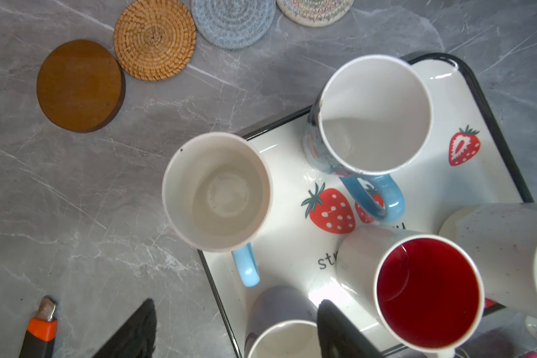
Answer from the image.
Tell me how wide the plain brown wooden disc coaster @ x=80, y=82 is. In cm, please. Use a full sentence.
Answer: The span of the plain brown wooden disc coaster @ x=80, y=82 from edge to edge is 10.9 cm.
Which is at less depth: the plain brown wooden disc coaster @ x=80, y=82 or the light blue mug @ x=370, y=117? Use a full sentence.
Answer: Of the two, the plain brown wooden disc coaster @ x=80, y=82 and the light blue mug @ x=370, y=117, the one nearest the camera is the light blue mug.
